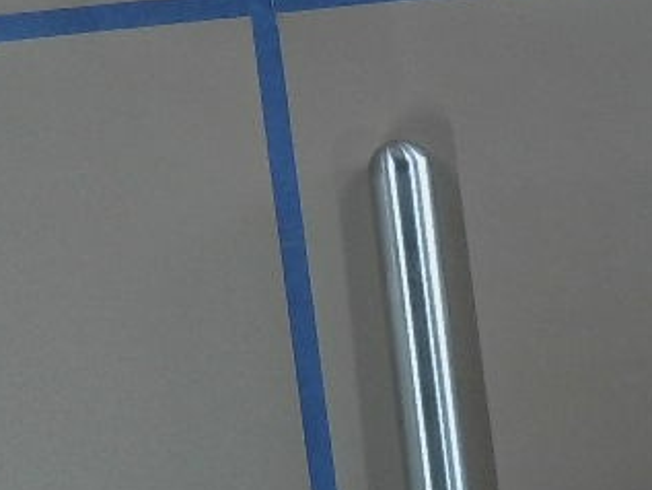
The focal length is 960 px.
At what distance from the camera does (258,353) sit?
374mm

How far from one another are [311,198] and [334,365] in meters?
0.065

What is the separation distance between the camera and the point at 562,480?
0.377 metres

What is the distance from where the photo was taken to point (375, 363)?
0.374 meters

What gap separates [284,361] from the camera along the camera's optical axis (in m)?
0.375

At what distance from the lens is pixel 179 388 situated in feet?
1.231

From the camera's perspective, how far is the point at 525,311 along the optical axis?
1.223ft

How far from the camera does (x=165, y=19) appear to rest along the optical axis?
366mm

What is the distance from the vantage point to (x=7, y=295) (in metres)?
0.373

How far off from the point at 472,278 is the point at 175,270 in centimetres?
11.4

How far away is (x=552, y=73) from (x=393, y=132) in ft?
0.219

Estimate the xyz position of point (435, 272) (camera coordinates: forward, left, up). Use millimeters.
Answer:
(362, -41, -11)

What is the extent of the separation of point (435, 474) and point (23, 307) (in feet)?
0.546

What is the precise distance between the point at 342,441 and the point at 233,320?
6.3 centimetres

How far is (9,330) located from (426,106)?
7.01 inches

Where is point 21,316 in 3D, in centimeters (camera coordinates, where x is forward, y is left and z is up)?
(37.4, 11.3, -2.6)

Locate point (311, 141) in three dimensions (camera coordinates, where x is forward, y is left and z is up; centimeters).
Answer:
(36.9, 0.5, 4.0)

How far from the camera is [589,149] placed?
1.208ft
